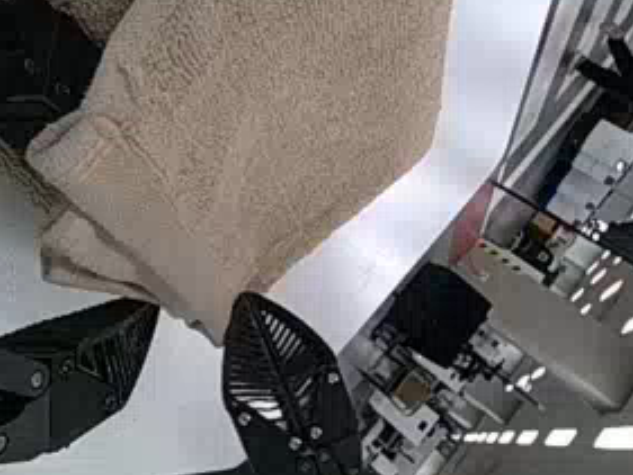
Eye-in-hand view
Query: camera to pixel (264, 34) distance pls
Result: 167mm
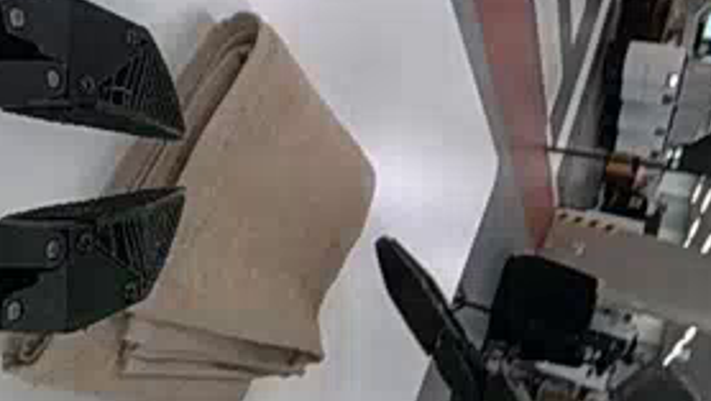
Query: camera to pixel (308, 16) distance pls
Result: 385mm
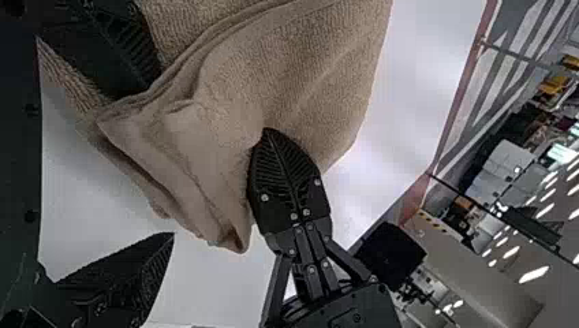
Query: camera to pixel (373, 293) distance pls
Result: 197mm
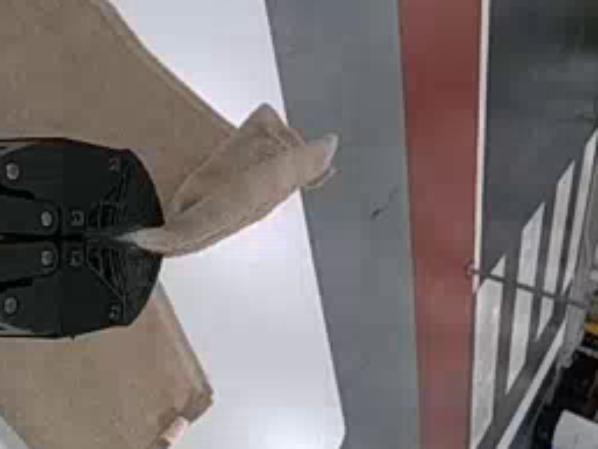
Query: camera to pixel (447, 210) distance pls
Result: 2957mm
